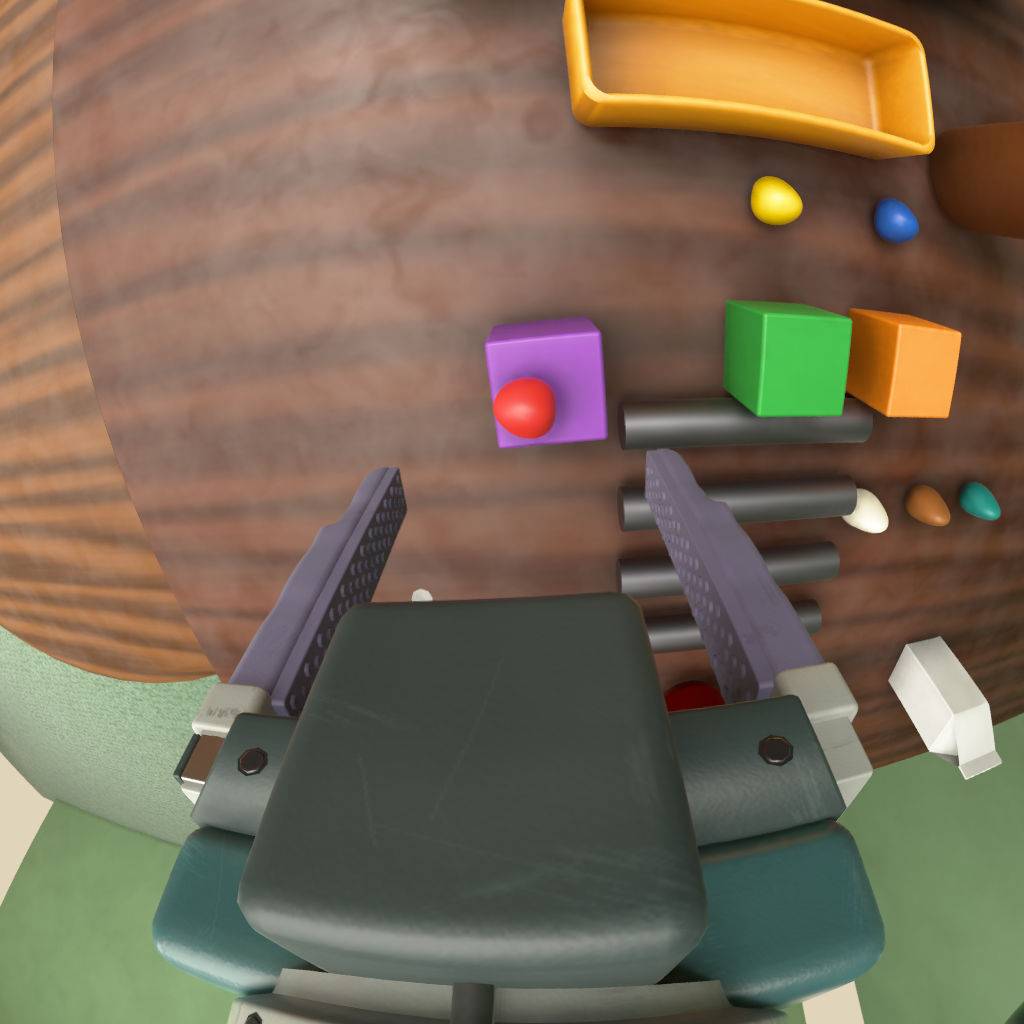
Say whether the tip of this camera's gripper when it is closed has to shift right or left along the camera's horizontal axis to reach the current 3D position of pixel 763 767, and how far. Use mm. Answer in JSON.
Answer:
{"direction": "right", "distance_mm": 26}

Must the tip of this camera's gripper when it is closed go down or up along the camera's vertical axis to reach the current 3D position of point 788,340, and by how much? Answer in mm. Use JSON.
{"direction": "up", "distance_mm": 67}

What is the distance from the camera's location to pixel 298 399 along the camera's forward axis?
10.74 inches

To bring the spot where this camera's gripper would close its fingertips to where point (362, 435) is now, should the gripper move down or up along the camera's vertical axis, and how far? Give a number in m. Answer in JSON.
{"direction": "up", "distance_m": 0.033}

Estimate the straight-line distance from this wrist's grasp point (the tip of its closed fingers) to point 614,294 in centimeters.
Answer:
13.3

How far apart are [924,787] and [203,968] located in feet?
5.69

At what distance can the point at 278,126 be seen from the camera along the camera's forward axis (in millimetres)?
196

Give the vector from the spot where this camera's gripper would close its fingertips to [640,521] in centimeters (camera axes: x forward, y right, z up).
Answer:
(10.8, 6.7, -1.6)

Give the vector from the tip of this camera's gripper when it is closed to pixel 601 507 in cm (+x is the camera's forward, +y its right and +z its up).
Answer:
(13.3, 4.9, -0.8)

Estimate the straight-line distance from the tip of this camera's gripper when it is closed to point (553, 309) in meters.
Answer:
0.12

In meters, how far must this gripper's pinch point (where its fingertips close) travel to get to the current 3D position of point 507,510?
0.14

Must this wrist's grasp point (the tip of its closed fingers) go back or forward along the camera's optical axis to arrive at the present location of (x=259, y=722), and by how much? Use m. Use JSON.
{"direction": "back", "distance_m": 0.105}

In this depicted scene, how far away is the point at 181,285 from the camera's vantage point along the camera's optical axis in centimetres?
23.7

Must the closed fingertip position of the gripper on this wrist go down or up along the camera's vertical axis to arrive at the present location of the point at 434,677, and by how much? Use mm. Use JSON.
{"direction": "down", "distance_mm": 24}

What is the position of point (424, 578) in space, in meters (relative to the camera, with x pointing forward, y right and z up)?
(0.331, -0.057, -0.044)

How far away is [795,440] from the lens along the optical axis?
25.1 cm

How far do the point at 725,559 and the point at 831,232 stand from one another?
0.23 metres

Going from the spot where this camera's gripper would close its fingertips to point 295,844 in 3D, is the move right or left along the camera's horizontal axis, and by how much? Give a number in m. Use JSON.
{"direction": "left", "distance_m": 0.019}

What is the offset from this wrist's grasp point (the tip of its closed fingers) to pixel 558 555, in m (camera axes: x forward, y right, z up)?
(0.151, 0.025, -0.038)

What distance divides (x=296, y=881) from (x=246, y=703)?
0.06 metres
